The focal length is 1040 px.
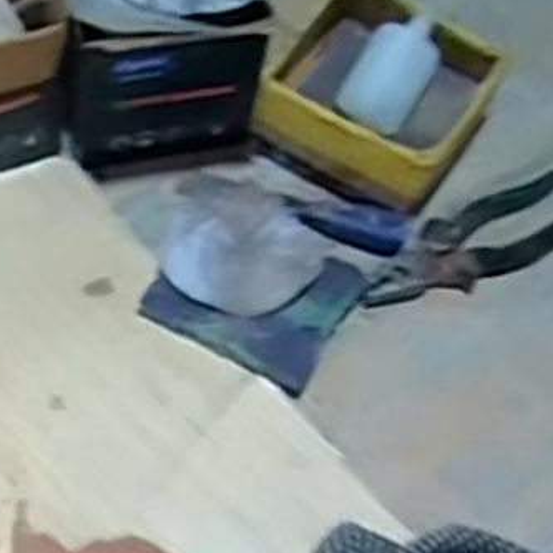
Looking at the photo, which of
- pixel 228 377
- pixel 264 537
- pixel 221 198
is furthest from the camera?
pixel 221 198

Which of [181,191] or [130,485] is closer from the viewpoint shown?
[130,485]

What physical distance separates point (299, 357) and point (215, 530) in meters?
0.129

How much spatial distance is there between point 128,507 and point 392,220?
0.274 meters

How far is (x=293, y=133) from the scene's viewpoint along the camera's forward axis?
0.749 m

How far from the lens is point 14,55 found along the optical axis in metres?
0.665

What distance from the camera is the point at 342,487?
627 mm

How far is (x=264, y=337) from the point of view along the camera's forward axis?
0.667 meters

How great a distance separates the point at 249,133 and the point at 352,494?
0.918 feet

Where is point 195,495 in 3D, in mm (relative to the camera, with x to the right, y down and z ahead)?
(-47, 130, 611)

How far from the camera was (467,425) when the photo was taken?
0.660 metres

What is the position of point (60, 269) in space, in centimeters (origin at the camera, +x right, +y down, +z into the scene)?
(-14.1, -0.5, 67.7)

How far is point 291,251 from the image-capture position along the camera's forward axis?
0.695m

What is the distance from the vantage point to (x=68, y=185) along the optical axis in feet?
2.364

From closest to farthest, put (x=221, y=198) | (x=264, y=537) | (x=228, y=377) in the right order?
(x=264, y=537)
(x=228, y=377)
(x=221, y=198)

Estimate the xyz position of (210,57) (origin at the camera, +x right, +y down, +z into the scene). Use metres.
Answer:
(-0.045, -0.141, 0.705)

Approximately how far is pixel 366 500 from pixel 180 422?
12.2cm

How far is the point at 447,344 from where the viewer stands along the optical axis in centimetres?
68.8

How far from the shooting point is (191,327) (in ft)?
2.203

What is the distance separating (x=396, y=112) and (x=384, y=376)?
0.801 ft

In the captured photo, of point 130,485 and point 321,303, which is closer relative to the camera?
point 130,485

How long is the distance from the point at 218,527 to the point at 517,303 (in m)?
0.265

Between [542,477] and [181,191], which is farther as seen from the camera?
[181,191]
